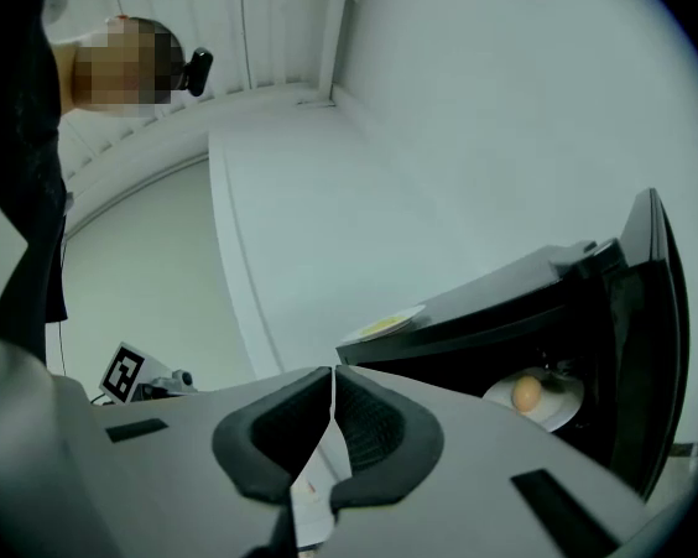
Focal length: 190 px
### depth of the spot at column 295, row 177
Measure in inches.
about 36.8 inches

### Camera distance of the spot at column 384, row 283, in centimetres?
about 84.3 centimetres

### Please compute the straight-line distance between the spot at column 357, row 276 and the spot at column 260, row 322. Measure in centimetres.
about 44.8 centimetres

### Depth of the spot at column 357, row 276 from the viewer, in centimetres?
about 82.7 centimetres

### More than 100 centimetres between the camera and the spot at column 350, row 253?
no

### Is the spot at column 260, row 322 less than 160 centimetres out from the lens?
yes

